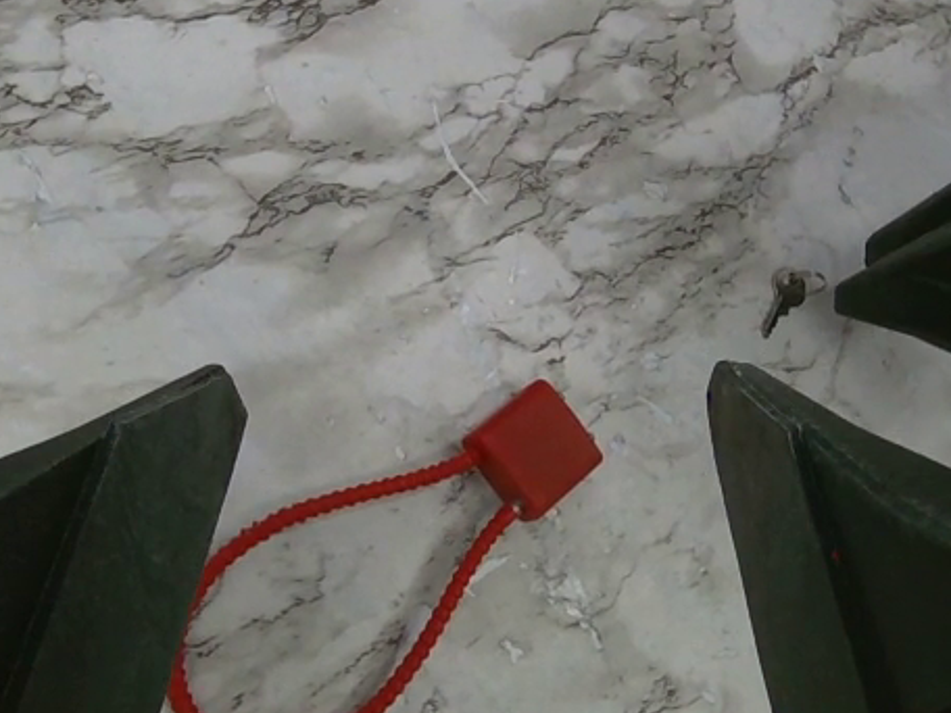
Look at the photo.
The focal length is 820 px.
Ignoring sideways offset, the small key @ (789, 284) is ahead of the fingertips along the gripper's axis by 130 mm.
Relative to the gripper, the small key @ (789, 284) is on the right.
